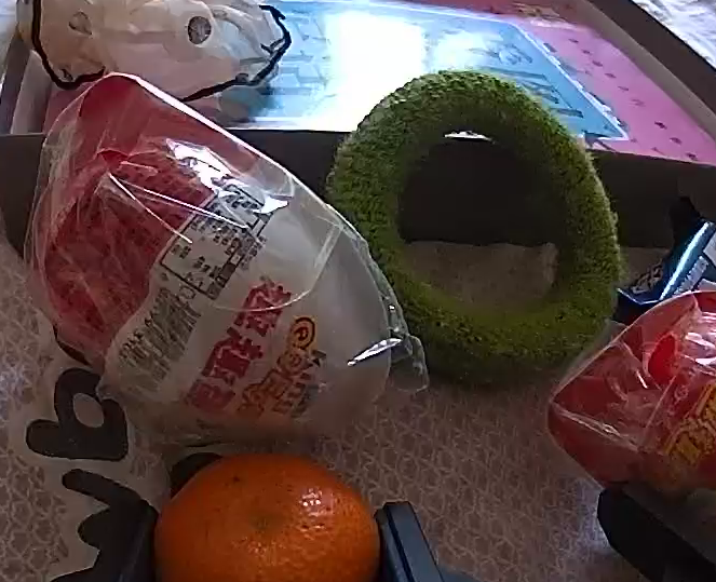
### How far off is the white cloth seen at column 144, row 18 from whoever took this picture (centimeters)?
Looks like 18.0 cm.

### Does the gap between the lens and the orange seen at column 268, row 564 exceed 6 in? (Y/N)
N

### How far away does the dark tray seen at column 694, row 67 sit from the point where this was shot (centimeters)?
It's roughly 30.2 cm from the lens.

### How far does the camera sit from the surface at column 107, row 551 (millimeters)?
It's about 94 mm away.

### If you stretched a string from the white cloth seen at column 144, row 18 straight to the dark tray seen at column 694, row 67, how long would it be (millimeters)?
About 270 mm, straight-line.

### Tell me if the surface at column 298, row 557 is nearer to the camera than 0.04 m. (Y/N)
N

